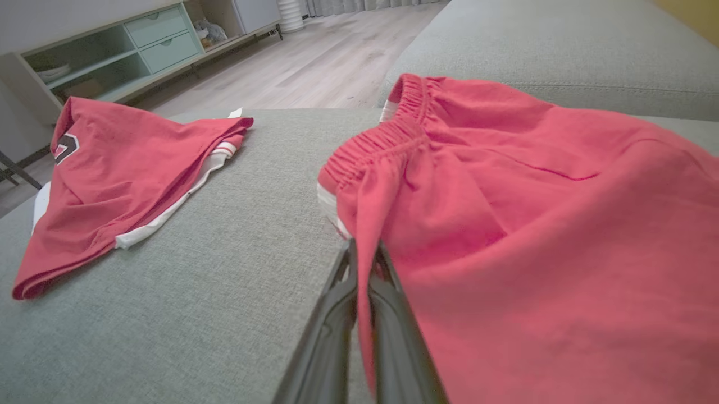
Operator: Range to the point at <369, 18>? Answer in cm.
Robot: Approximately 266.3 cm
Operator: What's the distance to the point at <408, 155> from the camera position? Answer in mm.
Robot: Approximately 130 mm
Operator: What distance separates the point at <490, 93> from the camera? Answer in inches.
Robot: Approximately 7.8 in
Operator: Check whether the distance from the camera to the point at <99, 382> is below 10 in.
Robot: Yes
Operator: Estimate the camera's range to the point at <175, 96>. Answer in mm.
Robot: Approximately 1880 mm
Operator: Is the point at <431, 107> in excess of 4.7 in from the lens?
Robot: Yes
